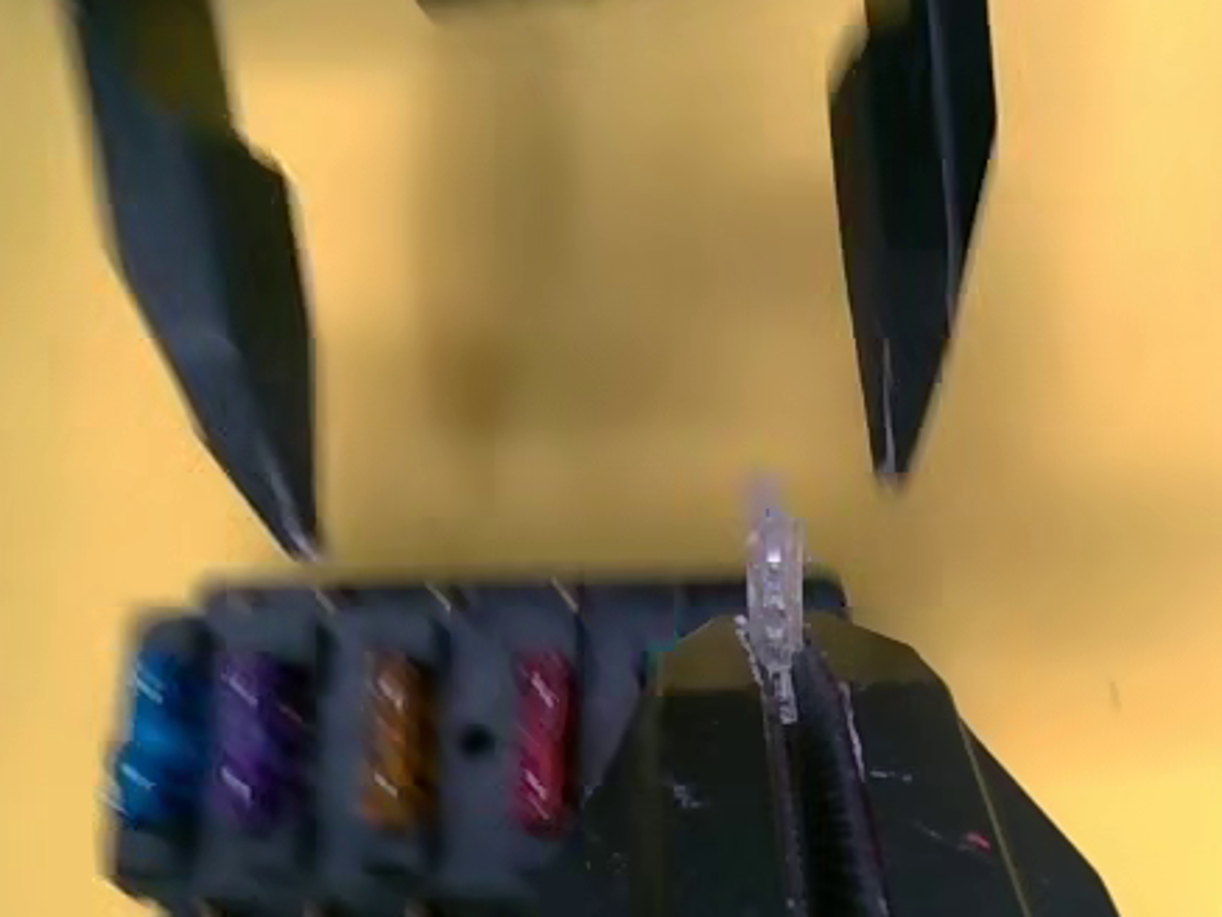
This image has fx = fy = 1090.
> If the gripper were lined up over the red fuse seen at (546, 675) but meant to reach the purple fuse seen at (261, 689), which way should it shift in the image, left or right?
left
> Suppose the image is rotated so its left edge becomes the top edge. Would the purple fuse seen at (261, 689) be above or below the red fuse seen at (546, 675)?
above
